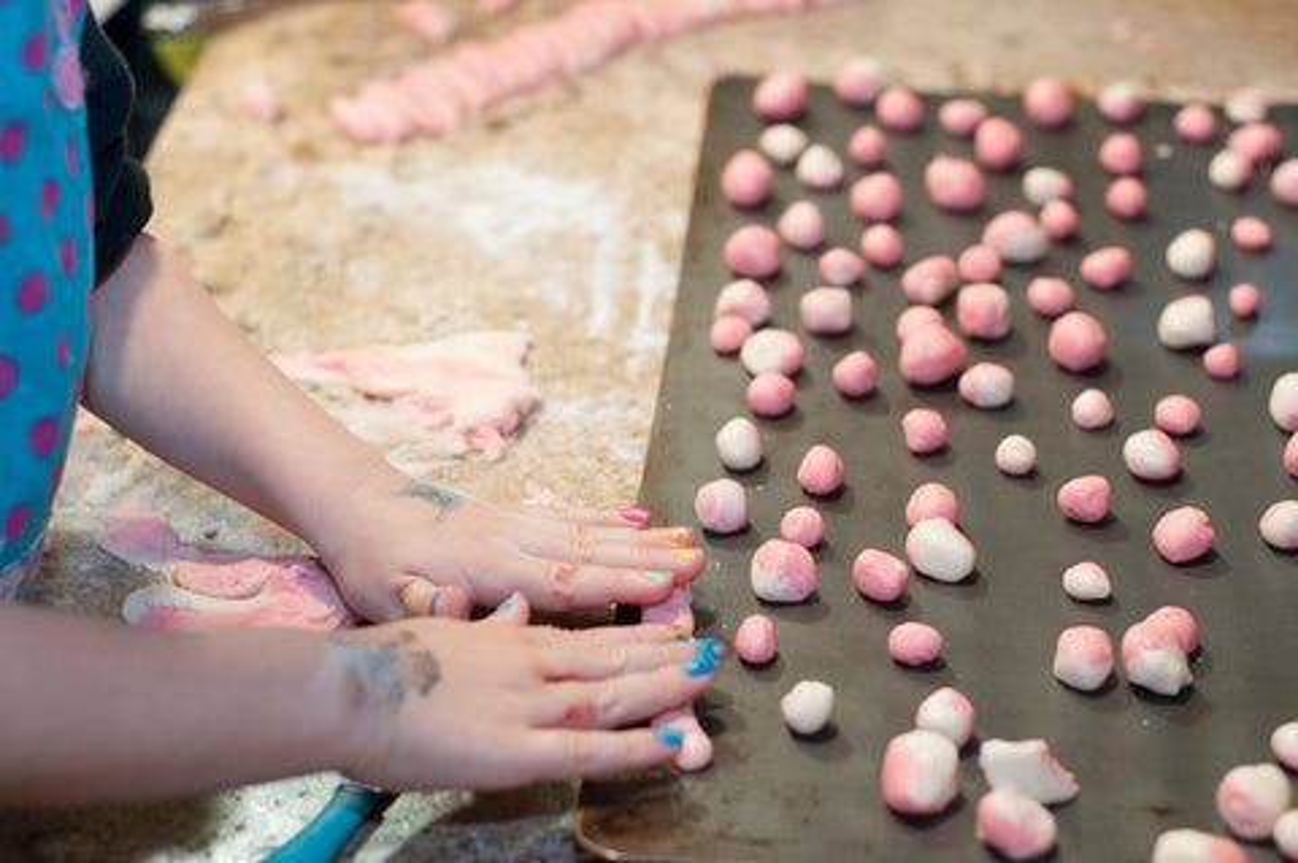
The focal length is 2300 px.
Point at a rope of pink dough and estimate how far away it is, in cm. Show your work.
Position in the image: (685, 712)
Edge pixels: (671, 593), (693, 769)
Size in the image = sqrt((693 - 671)^2 + (769 - 593)^2) = 177 px
Real size: about 5.9 cm
Depth = focal length * real size / size in the image = 2300 * 5.9 / 177 = 76.7 cm
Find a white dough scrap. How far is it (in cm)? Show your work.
Position in the image: (1026, 769)
Edge pixels: (980, 750), (1074, 791)
Size in the image = sqrt((1074 - 980)^2 + (791 - 750)^2) = 103 px
Real size: about 3.4 cm
Depth = focal length * real size / size in the image = 2300 * 3.4 / 103 = 75.9 cm
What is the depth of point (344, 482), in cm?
82.6
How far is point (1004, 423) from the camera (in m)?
0.923
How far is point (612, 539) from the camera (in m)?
0.820
